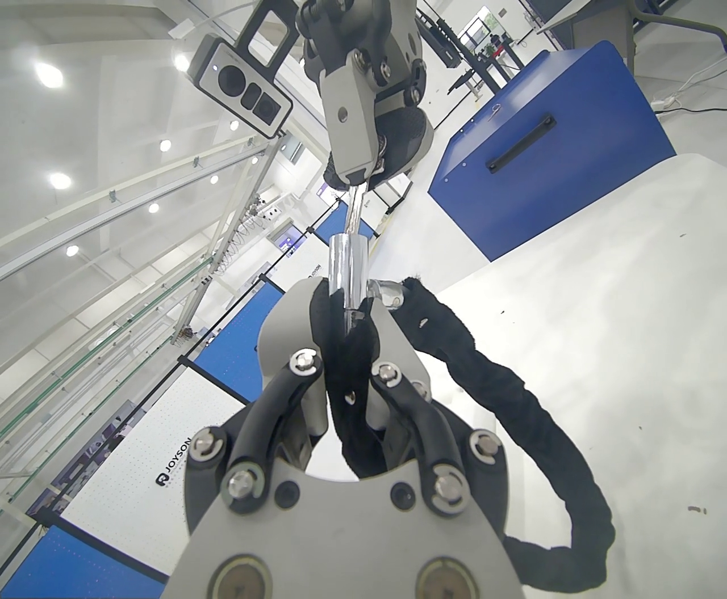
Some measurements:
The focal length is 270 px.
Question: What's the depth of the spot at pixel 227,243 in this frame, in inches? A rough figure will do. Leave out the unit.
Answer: 239

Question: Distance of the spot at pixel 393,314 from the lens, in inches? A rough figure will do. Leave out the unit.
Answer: 6

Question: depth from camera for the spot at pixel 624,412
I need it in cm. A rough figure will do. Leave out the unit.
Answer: 25

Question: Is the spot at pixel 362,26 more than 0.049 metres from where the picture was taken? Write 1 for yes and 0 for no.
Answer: 1

